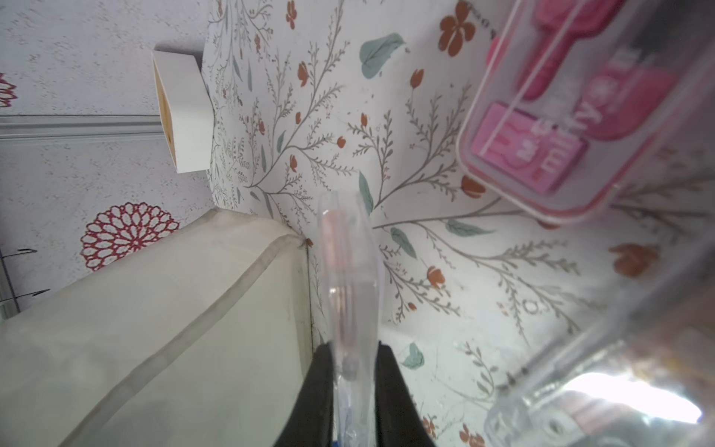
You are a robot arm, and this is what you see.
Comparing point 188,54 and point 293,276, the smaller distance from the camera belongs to point 293,276.
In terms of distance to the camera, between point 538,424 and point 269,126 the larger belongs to point 269,126.
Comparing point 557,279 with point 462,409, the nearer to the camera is point 557,279.
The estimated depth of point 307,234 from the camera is 0.256 m.
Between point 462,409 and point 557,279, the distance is 0.099 m.
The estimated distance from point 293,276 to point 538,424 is 0.204 m.
